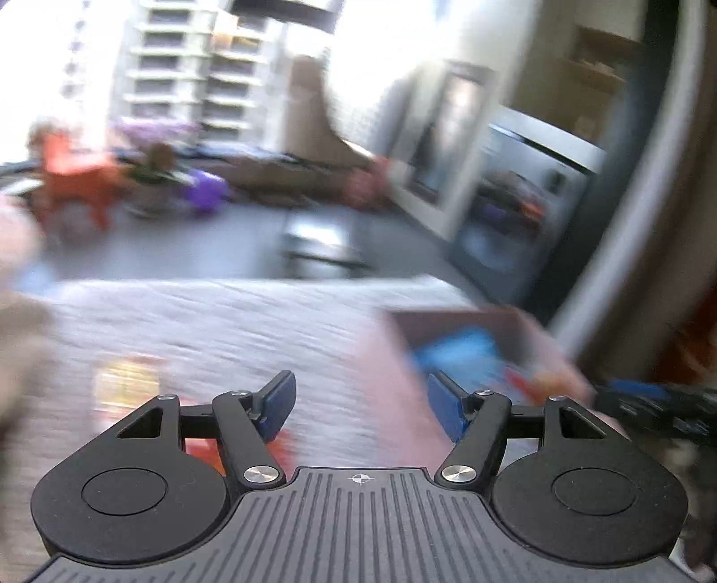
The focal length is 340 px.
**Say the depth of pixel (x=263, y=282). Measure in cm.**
36.2

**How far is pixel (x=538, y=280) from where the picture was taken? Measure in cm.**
140.3

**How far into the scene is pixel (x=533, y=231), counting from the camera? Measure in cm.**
140.6

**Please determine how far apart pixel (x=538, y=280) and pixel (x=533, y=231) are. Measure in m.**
0.230

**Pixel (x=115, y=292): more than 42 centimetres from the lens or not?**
no

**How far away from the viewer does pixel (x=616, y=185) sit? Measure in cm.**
101.4

